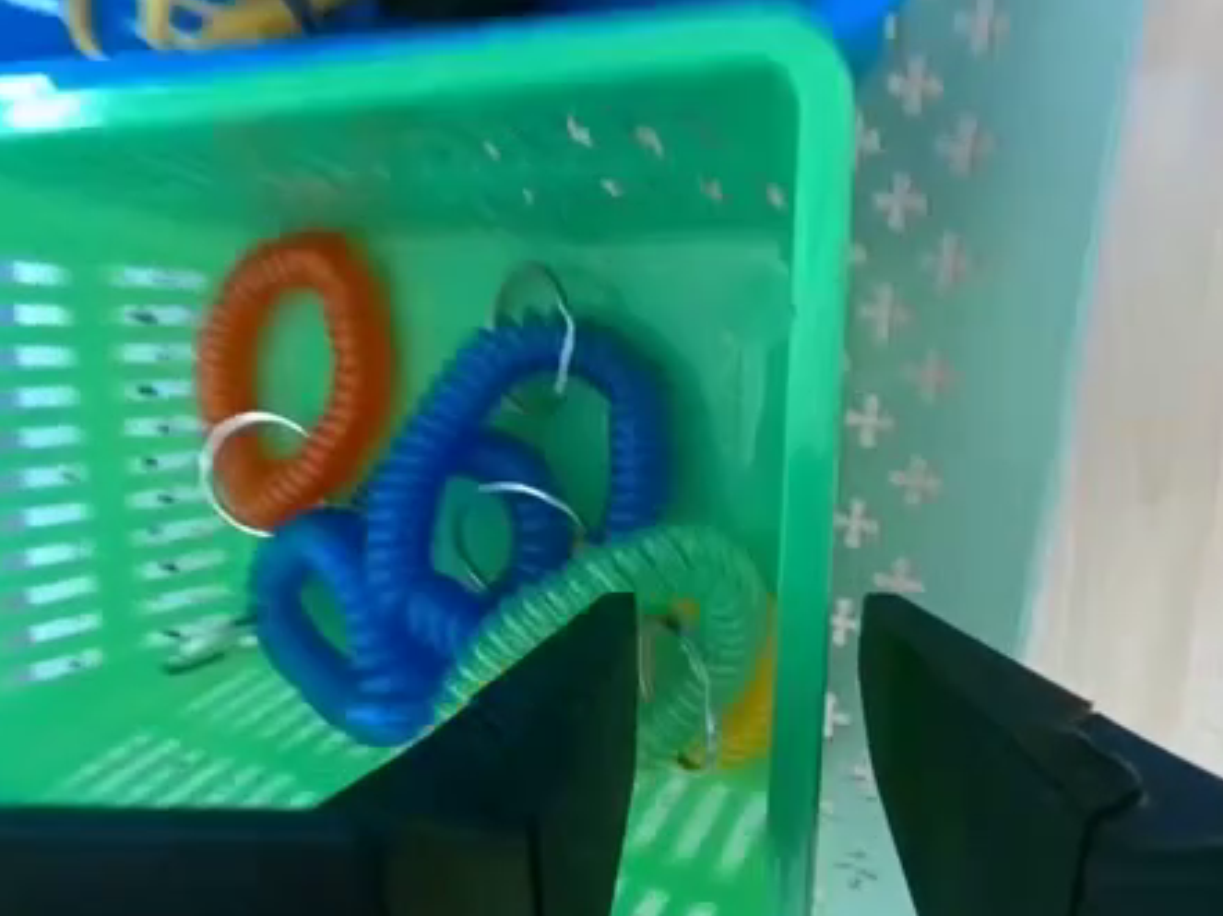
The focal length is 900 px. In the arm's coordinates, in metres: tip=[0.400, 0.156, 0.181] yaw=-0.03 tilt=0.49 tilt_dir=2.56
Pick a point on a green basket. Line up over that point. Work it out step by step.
Green basket: pixel (78, 444)
Where the gripper would land: (947, 487)
Gap right in the image ≈ -0.221 m
Gap up in the image ≈ 0.015 m
Image right, in the arm's axes = (cos(yaw), sin(yaw)) = (cos(-0.03), sin(-0.03)) = (1.000, -0.030)
Image up, in the arm's axes = (-sin(yaw), cos(yaw)) = (0.030, 1.000)
Move = gap right × image right + gap up × image up = -0.221 × (1.000, -0.030) + 0.015 × (0.030, 1.000) = (-0.221, 0.022) m
Goal = tip + move = (0.400, 0.156) + (-0.221, 0.022) = (0.179, 0.178) m
Length of the move = √((-0.221)² + 0.022²) = 0.222 m
Lined up already (within 0.02 m)? 0.222 ≥ 0.02, so no
